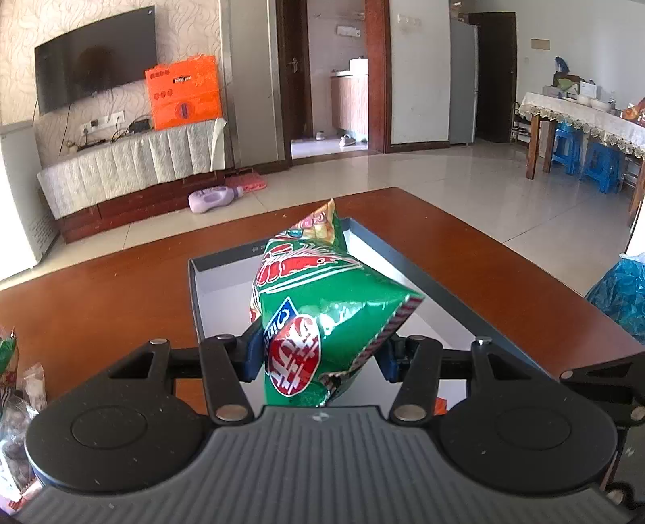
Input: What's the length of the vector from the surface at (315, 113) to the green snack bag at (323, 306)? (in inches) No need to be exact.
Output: 148 in
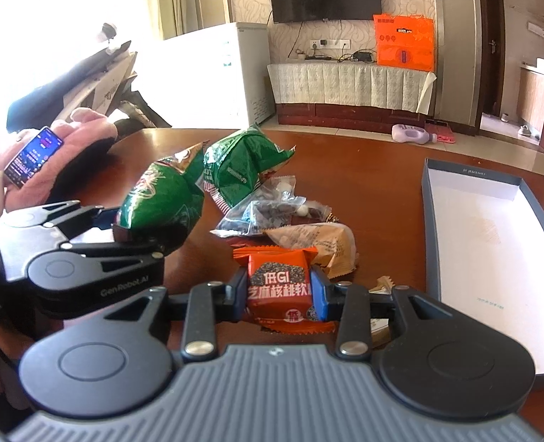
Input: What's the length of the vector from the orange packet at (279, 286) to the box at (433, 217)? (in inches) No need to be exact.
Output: 8 in
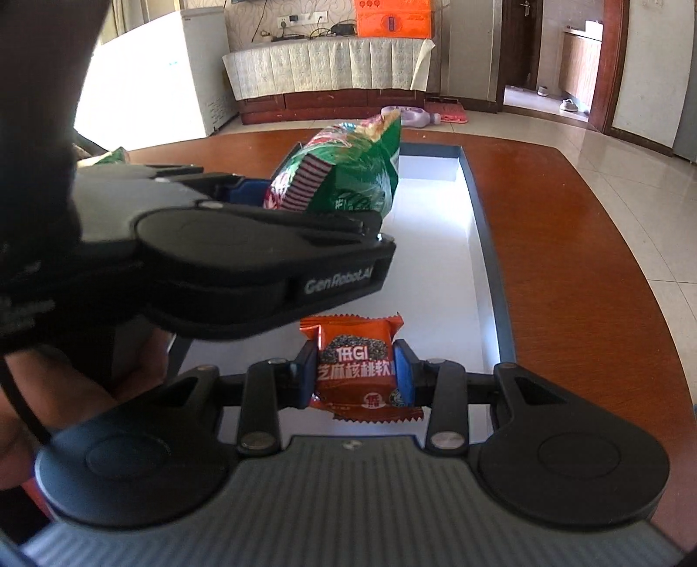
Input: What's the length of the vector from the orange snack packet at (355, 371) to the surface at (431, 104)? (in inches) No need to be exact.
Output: 80 in
